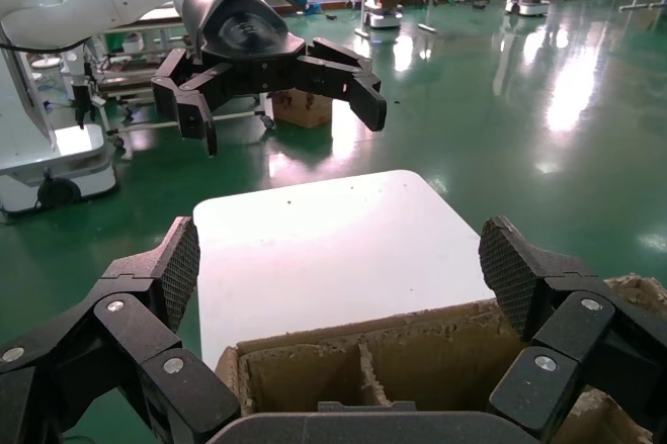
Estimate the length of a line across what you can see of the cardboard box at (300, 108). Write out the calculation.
True size ≈ 43.3 cm
Edges: (273, 101), (331, 116)
Apparent size = √((331 - 273)² + (116 - 101)²) = 60 px
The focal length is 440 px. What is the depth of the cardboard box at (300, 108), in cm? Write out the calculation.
Depth = focal length · true size / apparent size = 440 · 43.3 / 60 = 317.5 cm
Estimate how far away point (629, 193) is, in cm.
235.0
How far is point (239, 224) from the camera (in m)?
0.992
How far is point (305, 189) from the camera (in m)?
1.107
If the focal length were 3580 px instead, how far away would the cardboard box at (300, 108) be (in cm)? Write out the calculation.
Depth = focal length · true size / apparent size = 3580 · 43.3 / 60 = 2583.6 cm
